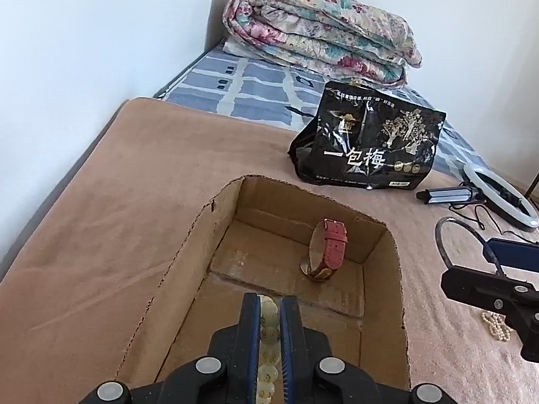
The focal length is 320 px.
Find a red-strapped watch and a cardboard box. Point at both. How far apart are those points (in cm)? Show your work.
Red-strapped watch: pixel (327, 246), depth ≈ 27.1 cm
Cardboard box: pixel (247, 241), depth ≈ 32.3 cm
Offset in the image plane ≈ 7.2 cm
Depth offset = 32.3 - 27.1 = 5.2 cm
Total distance = √(offset in the image plane² + depth offset²) = √(7.2² + 5.2²) = 8.9 cm
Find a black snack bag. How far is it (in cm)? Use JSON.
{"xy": [367, 137], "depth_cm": 43.2}
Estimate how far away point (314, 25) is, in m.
0.94
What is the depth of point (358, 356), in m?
0.25
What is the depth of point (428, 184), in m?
0.56
